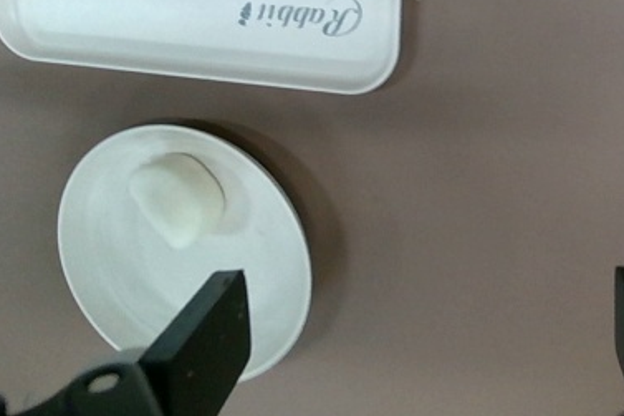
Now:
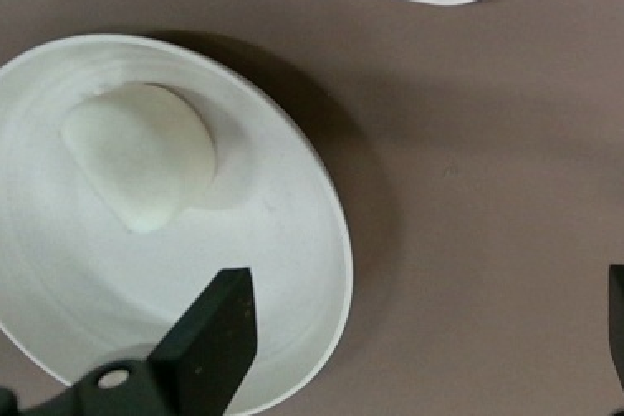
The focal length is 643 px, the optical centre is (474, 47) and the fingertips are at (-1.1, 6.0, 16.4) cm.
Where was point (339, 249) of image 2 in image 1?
[302, 258]
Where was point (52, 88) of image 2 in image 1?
[122, 160]
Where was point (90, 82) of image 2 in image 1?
[144, 154]
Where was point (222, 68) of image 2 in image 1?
[224, 142]
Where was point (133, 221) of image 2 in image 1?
[172, 241]
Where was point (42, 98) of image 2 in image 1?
[116, 166]
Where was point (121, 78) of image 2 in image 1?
[163, 151]
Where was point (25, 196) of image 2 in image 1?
[106, 231]
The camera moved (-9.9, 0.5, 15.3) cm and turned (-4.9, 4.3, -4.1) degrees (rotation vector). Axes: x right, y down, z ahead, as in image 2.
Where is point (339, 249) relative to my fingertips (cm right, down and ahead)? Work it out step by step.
Same point in image 1: (302, 258)
Lens distortion: small
Corrected for the turn = (302, 258) rotated by (4.9, -4.3, 4.1) degrees = (241, 188)
Parallax in x = 241 − 339 = -98 px
Pixels from centre = 241 − 474 = -233 px
Depth = (focal length × move right − pixels from centre × move ahead) ÷ parallax = (643 × (-9.9) − (-233) × 15.3) ÷ (-98) = (-6365.7 − (-3564.9)) ÷ (-98) = -2800.8 ÷ (-98) = 28.6 cm
Right of the camera = (x − centre x) × depth ÷ focal length = (339 − 474) × 28.6 ÷ 643 = -6.0 cm
Down from the camera = (y − centre y) × depth ÷ focal length = (249 − 47) × 28.6 ÷ 643 = 9.0 cm
From the fingertips = (right, down, depth) − fingertips = (-6.0, 9.0, 28.6) − (-1.1, 6.0, 16.4) = (-4.9, 3.0, 12.2) cm
Would closing now pinch that exact spot? no
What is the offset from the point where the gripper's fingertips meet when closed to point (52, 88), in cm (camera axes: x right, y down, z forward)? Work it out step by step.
Same point in image 1: (122, 160)
Lens distortion: small
Corrected for the turn = (122, 160) rotated by (4.9, -4.3, 4.1) degrees = (55, 80)
Parallax in y = 80 − 88 = -8 px, too small to triangulate
Depth by eye ≈ 29.2 cm
Right of the camera ≈ -19.4 cm
Down from the camera ≈ 1.9 cm
From the fingertips = (right, down, depth) − fingertips = (-19.4, 1.9, 29.2) − (-1.1, 6.0, 16.4) = (-18.3, -4.1, 12.8) cm
Would closing now pinch that exact spot? no
